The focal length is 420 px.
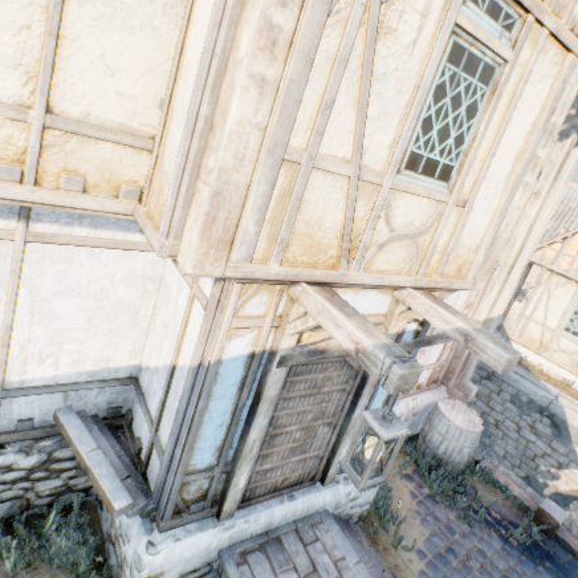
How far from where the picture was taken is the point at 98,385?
17.6 feet

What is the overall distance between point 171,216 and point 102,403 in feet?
11.0

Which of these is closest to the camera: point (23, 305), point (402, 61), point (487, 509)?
point (402, 61)

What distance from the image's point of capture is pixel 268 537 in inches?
207

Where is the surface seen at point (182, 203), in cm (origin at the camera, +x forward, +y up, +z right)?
(316, 64, -77)

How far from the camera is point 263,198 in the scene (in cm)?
312

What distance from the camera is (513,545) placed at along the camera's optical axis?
7.19 metres

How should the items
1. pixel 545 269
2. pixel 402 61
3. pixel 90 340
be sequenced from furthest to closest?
pixel 545 269 → pixel 90 340 → pixel 402 61

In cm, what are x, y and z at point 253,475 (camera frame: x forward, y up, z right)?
(507, -206, -36)

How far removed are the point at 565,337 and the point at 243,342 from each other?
1384 centimetres

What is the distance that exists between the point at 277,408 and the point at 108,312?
217 centimetres

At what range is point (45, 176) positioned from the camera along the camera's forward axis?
11.4ft

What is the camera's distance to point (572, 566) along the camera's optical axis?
7137 mm

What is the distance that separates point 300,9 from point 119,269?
10.8 ft

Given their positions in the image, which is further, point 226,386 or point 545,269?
point 545,269

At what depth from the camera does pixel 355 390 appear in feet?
17.6

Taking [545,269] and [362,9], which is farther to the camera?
[545,269]

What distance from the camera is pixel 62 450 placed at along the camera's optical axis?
5391mm

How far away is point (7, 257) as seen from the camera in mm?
4214

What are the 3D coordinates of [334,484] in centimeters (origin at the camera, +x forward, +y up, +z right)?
(592, -257, 64)

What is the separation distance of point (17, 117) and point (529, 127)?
4.82 m

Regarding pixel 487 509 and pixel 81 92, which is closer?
pixel 81 92

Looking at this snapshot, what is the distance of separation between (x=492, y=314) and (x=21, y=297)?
8316 mm
